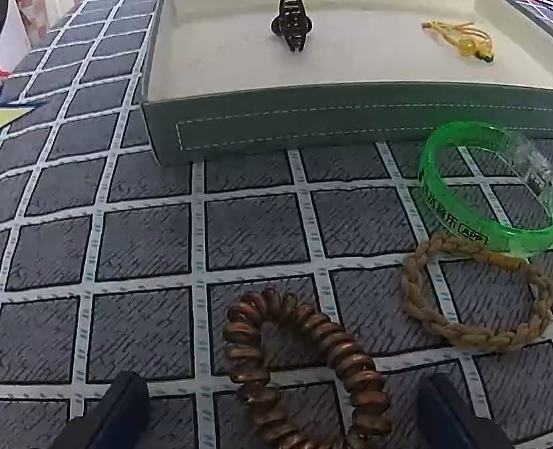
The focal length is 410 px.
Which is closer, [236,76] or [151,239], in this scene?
[151,239]

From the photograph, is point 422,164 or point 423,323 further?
point 422,164

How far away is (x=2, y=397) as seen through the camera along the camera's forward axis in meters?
0.111

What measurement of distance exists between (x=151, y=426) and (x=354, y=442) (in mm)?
60

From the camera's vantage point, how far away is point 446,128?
0.180m

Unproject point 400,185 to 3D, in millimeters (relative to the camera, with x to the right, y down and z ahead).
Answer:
(54, -17, 172)

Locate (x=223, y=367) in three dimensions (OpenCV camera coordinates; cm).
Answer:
(-1.7, 4.4, 12.2)

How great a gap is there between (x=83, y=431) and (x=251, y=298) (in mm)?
64

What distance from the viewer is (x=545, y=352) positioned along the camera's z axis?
0.395 ft

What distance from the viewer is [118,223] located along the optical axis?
16.0cm

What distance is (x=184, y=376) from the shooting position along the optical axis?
0.392ft

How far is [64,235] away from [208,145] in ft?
0.239

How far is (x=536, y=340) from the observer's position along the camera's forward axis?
124 millimetres

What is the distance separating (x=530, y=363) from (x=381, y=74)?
0.178 meters

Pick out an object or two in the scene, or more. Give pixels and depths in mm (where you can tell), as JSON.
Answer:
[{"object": "shallow tray", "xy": [376, 122], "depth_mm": 179}, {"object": "bronze-brown coil hair tie", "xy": [306, 385]}, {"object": "translucent neon-green bangle", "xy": [492, 185]}, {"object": "yellow knotted cord", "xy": [459, 36]}]

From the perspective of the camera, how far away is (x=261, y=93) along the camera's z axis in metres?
0.158

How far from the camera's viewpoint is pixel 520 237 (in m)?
0.139

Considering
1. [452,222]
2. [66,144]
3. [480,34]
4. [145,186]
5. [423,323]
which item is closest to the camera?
[423,323]
